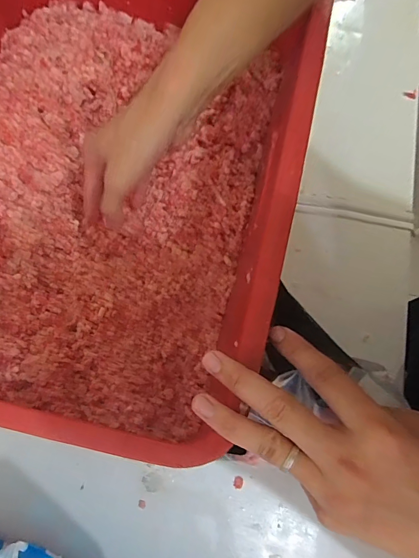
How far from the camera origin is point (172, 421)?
1.350 ft

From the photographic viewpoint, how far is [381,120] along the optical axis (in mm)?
718

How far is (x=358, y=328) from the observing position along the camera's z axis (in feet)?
1.79

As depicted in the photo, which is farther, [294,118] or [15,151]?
[15,151]

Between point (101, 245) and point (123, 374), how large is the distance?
159 mm

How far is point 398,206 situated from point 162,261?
1.212 feet

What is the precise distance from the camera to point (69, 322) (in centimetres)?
42.2

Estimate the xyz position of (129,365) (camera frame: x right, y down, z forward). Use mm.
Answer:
(-98, 107, 430)

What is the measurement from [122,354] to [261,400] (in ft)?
0.83

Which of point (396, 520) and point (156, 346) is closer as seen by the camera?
point (396, 520)

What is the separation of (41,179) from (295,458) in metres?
0.41

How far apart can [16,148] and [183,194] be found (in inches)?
7.49

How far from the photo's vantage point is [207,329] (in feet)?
1.53

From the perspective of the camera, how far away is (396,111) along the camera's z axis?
2.377 ft

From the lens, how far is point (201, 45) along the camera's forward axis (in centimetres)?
34.0

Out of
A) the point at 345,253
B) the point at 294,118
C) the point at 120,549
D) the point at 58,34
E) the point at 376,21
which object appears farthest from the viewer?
the point at 376,21

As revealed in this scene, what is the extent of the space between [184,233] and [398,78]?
48.3 cm

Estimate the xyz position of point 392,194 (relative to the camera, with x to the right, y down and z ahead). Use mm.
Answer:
(254, -103, 648)

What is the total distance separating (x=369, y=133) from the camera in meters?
0.70

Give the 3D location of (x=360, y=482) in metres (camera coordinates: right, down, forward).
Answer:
(0.078, 0.110, 0.192)

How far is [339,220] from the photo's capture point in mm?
612

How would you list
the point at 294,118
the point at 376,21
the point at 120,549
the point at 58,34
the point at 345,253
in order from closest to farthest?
the point at 294,118 < the point at 120,549 < the point at 58,34 < the point at 345,253 < the point at 376,21

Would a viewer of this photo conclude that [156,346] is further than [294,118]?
Yes
